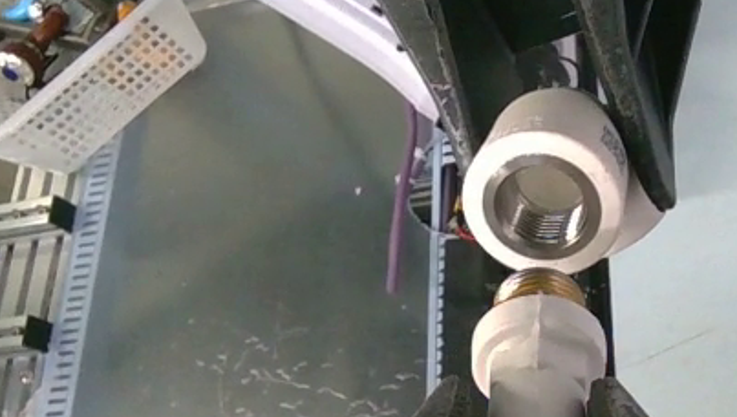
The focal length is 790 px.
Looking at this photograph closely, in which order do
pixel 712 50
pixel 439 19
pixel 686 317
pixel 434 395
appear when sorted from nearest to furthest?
pixel 434 395
pixel 439 19
pixel 686 317
pixel 712 50

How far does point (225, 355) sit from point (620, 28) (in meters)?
0.565

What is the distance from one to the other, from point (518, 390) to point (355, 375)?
0.509 metres

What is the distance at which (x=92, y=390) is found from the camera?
741mm

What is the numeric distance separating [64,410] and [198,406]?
139mm

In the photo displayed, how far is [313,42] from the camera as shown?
0.812 metres

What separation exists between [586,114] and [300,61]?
64.7cm

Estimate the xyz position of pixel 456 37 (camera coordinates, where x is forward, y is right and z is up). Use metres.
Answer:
(0.211, 0.024, 0.044)

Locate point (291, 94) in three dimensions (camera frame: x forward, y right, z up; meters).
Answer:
(0.795, -0.067, 0.106)

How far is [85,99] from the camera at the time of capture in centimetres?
81.3

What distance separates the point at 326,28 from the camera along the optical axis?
536 millimetres

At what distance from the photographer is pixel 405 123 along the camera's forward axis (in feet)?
2.366

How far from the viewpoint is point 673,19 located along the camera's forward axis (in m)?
0.215

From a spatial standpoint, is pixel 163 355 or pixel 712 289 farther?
pixel 163 355

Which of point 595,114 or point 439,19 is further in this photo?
point 439,19

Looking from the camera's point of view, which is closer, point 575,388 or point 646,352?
point 575,388

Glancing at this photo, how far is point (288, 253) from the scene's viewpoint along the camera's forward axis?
71.3cm

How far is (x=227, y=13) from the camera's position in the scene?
88.4 cm

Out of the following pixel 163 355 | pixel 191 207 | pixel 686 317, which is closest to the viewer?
pixel 686 317

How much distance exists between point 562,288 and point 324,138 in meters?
0.609

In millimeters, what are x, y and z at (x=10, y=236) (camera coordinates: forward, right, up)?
(854, -341, -32)

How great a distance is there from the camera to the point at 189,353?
2.335 feet

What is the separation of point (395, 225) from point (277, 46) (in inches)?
10.10
